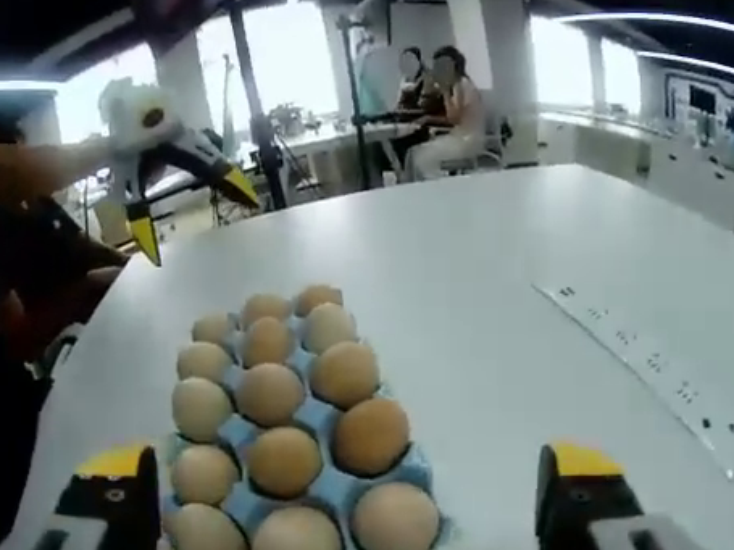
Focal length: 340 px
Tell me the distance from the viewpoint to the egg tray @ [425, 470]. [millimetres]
144 mm
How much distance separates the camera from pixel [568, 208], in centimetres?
52.9 cm
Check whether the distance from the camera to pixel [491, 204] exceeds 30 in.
no
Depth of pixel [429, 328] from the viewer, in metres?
0.286 m
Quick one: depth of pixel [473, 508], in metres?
0.143 m
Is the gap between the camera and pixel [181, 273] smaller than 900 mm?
yes
